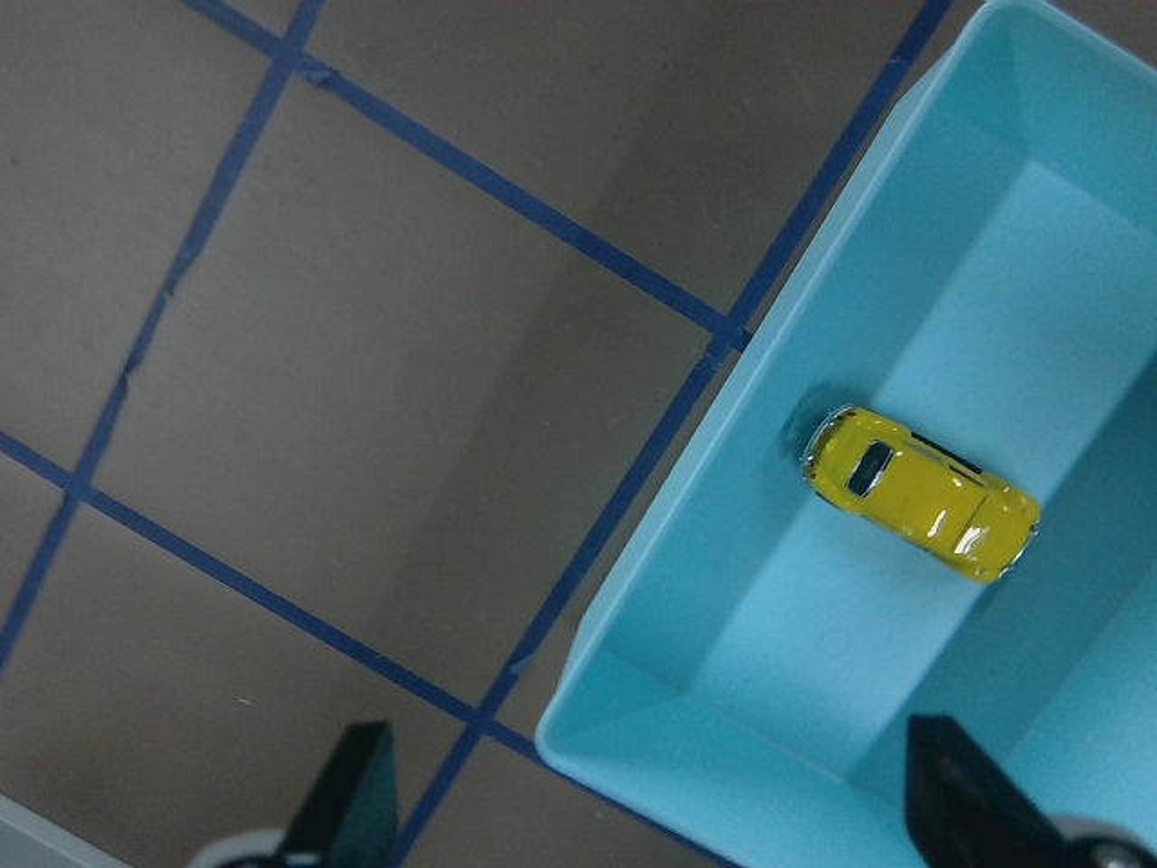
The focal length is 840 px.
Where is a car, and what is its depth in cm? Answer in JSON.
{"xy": [870, 465], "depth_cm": 36.8}
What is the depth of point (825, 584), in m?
0.412
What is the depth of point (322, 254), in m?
0.401
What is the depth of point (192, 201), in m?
0.401
